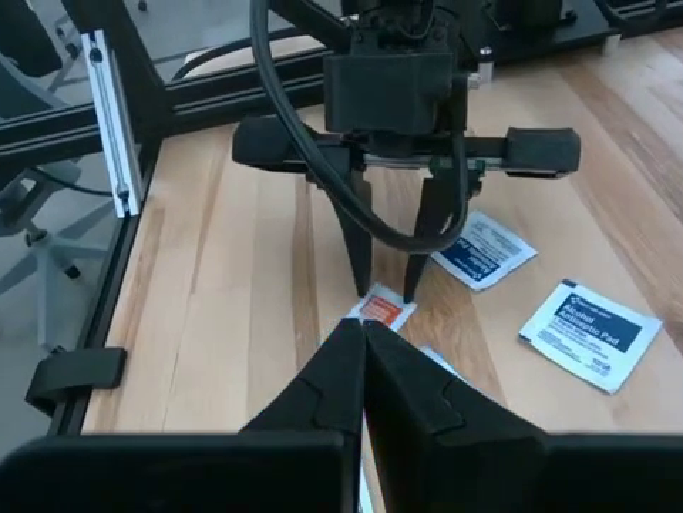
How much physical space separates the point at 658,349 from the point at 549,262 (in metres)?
0.069

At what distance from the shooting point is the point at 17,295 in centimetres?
154.1

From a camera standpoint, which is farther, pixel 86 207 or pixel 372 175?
pixel 86 207

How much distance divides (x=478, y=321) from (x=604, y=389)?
66 millimetres

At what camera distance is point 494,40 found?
404 mm

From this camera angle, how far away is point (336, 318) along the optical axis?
0.910 ft

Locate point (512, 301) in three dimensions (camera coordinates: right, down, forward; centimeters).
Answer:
(9.6, 2.5, 26.4)

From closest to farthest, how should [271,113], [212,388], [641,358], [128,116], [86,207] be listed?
[641,358] < [212,388] < [128,116] < [271,113] < [86,207]

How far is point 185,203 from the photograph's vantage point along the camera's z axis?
375mm

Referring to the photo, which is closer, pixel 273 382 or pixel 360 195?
pixel 273 382

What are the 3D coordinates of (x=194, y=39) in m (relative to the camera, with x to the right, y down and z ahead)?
(-0.902, -1.327, 2.778)

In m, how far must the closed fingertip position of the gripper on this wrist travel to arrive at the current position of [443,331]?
0.160

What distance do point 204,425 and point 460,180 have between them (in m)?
0.188

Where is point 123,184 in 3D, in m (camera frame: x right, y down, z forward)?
(-0.180, -0.059, 0.372)

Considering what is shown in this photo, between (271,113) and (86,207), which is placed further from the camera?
(86,207)

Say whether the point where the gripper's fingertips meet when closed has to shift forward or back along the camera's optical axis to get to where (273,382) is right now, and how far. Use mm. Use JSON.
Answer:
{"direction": "forward", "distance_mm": 147}

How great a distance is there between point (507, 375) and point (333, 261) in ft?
0.415

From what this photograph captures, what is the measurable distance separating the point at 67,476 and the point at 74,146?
1.590 ft

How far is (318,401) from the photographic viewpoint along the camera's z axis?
67mm

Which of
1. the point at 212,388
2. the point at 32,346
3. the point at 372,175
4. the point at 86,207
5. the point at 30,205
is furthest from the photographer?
the point at 86,207

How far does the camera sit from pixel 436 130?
0.250 metres

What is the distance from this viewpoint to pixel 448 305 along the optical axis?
0.270 metres

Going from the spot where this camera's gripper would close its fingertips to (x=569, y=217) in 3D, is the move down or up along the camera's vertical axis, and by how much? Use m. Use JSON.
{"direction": "up", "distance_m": 0.043}

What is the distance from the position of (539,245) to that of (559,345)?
6.9 centimetres

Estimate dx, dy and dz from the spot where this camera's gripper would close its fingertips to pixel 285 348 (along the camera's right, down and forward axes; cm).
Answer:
(-3.8, 3.5, 16.1)

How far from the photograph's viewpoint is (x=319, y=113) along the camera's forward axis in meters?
0.425

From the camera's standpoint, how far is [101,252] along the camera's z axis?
4.674 ft
